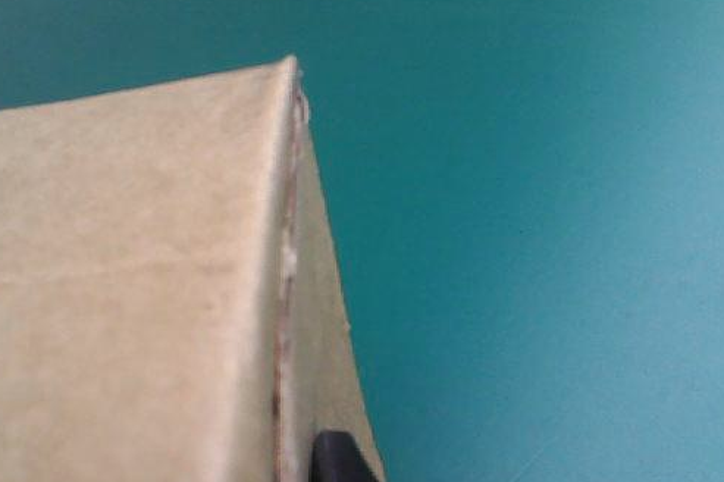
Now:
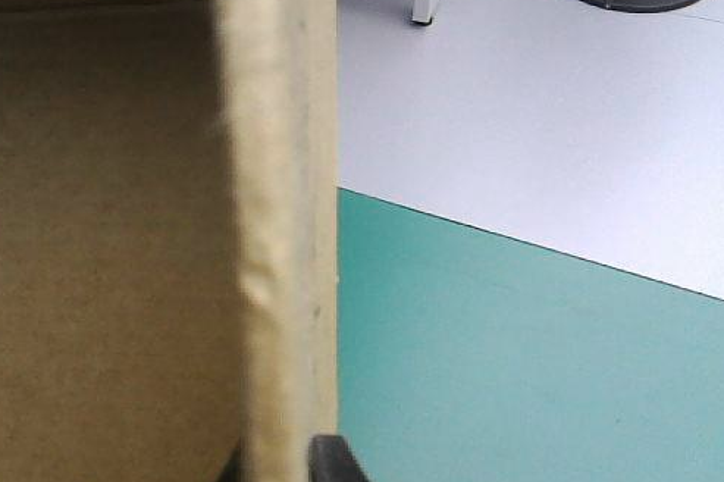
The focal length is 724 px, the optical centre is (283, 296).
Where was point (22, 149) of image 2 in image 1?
out of view
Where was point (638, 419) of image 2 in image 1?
out of view
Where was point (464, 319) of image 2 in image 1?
[628, 62]
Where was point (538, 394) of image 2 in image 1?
out of view
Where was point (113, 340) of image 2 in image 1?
out of view
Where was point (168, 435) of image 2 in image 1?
out of view
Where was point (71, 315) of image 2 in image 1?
out of view
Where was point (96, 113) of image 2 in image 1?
out of view
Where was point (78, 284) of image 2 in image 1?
out of view
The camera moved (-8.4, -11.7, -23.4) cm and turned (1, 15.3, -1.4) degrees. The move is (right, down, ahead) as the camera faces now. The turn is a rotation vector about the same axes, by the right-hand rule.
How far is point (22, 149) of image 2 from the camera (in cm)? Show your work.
In image 1: out of view, so can't triangulate
Depth ≈ 20.0 cm
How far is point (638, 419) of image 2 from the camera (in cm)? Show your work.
In image 1: out of view, so can't triangulate
Depth ≈ 53.1 cm
